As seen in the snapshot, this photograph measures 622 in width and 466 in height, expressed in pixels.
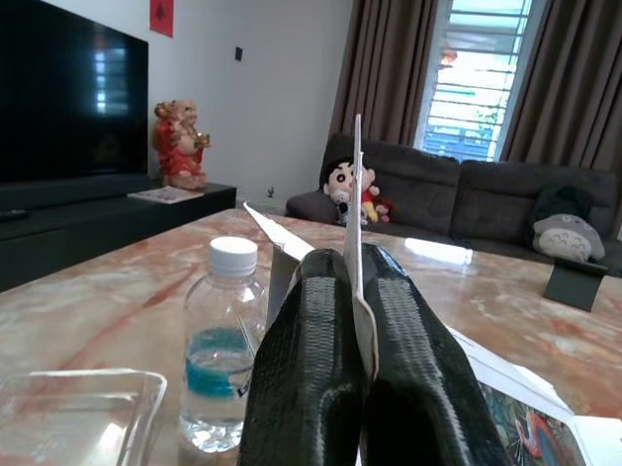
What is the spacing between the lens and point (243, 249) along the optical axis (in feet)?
0.813

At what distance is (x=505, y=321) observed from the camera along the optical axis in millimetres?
542

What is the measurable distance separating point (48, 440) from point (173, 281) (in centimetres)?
27.6

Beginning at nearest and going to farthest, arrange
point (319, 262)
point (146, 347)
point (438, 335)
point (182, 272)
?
point (438, 335) < point (319, 262) < point (146, 347) < point (182, 272)

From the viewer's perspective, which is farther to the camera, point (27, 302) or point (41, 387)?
point (27, 302)

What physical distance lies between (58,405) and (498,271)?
72.0 centimetres

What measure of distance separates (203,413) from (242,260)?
98 mm

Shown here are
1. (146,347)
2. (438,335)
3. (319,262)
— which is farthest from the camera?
(146,347)

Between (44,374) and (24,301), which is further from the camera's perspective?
(24,301)

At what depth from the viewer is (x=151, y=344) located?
1.237 feet

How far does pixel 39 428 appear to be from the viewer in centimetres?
26.5

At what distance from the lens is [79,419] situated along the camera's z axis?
277 mm

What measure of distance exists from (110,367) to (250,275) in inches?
7.11

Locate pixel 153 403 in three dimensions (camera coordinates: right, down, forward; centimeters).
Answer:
(-11.6, 12.6, 29.7)

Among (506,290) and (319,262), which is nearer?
(319,262)

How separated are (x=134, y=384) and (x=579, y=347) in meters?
0.498

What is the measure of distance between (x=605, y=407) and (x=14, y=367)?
513 mm

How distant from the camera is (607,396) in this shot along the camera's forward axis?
38.9cm

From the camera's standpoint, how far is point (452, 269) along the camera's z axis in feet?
2.450

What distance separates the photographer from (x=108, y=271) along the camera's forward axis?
52.7cm

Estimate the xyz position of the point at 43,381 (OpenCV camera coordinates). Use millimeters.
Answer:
(-204, 113, 308)

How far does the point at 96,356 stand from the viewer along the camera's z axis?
1.151ft

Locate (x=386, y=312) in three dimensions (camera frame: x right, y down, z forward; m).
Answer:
(0.012, 0.013, 0.065)
